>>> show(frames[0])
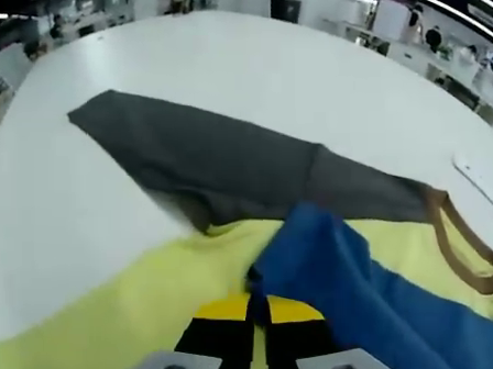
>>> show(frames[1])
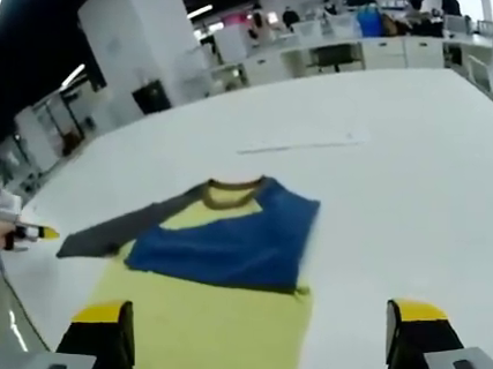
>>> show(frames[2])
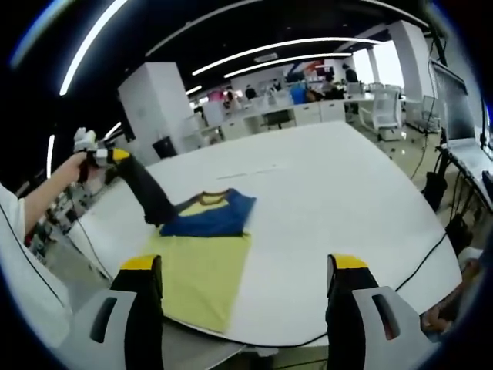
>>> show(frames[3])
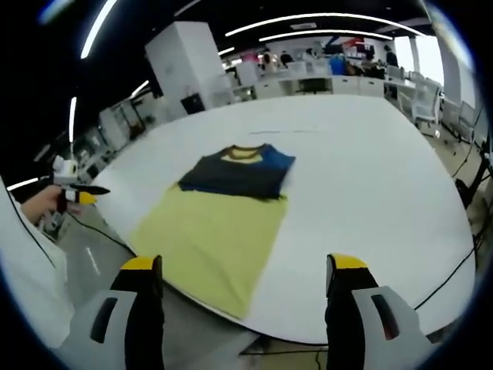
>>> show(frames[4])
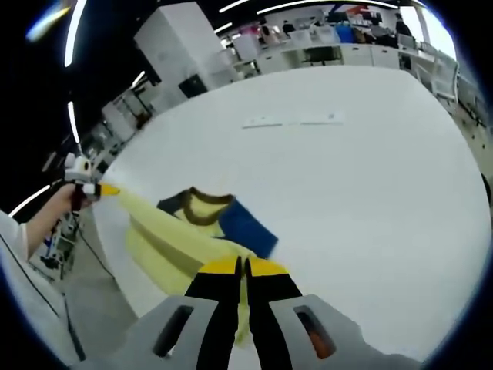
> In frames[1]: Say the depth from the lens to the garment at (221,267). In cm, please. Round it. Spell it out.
thirty-two centimetres
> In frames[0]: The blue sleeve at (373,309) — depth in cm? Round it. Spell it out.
eleven centimetres
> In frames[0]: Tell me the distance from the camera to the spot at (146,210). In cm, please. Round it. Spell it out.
sixteen centimetres
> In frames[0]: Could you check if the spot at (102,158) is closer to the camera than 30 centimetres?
yes
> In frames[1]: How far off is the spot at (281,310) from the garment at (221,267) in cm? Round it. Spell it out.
eleven centimetres
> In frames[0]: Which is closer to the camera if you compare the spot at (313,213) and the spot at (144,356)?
the spot at (144,356)
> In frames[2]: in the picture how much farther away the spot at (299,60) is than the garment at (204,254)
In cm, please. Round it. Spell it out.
five hundred fifty centimetres
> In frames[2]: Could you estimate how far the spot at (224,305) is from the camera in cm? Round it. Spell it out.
twenty-five centimetres
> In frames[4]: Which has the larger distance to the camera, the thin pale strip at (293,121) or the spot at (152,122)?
the spot at (152,122)
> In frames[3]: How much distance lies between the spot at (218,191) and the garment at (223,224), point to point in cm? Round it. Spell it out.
eleven centimetres
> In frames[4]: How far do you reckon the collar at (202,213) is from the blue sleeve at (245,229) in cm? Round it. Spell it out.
ten centimetres
